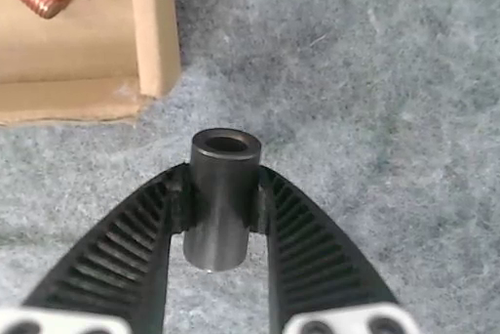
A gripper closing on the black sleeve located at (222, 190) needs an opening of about two centimetres.
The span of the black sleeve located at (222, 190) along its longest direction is four centimetres.
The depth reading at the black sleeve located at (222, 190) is twelve centimetres.
